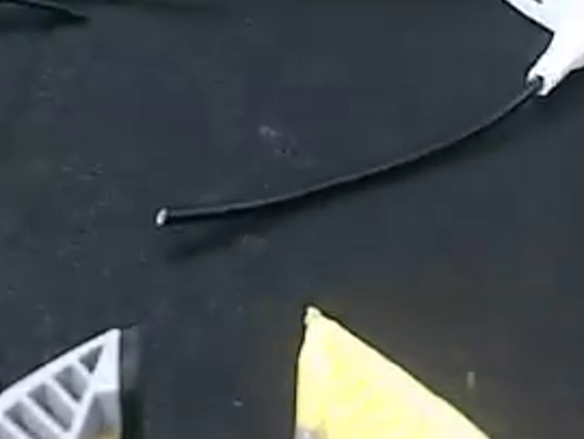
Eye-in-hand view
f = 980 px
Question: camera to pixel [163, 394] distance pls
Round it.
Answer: Approx. 21 cm

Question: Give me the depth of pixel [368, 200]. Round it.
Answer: Approx. 26 cm

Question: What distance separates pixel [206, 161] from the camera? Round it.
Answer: Approx. 26 cm

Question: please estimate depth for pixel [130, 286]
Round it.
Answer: Approx. 23 cm

